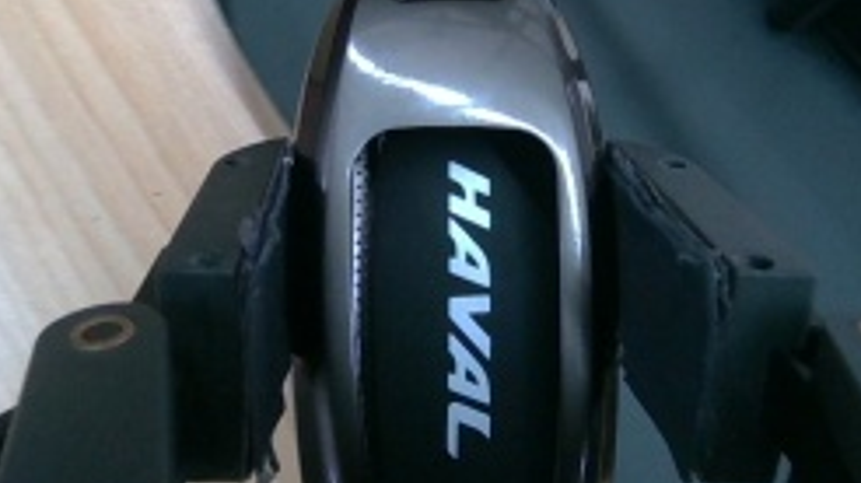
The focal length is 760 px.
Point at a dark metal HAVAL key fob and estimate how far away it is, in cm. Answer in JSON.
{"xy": [453, 323], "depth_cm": 8.4}
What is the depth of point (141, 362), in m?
0.06
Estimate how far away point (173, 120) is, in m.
0.23
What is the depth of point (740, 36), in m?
0.23
